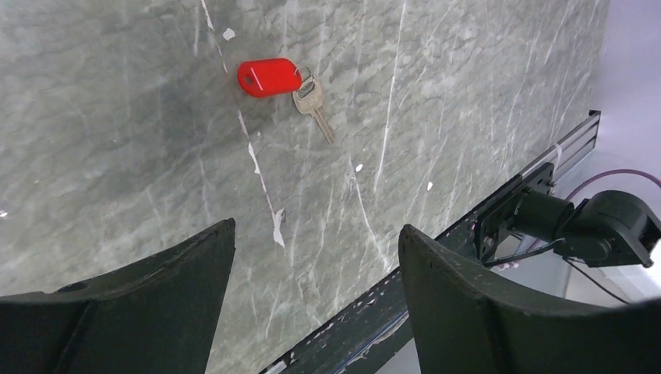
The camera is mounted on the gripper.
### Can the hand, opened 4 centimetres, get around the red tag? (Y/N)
Y.

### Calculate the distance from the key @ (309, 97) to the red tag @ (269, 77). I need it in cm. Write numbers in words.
Four centimetres.

